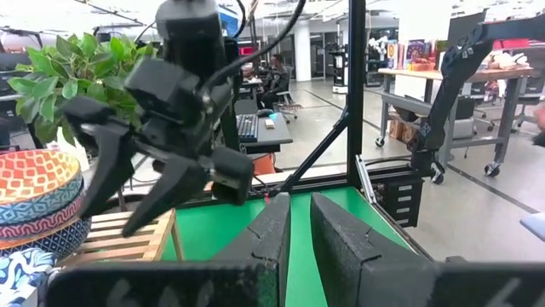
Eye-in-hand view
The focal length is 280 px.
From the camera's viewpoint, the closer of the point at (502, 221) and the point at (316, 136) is the point at (502, 221).
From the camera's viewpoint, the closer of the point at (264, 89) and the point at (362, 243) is the point at (362, 243).
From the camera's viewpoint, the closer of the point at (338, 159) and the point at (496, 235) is the point at (496, 235).
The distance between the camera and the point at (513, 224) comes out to 2.0 metres.
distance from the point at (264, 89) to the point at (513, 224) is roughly 3.4 metres
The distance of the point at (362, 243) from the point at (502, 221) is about 2.7 metres.
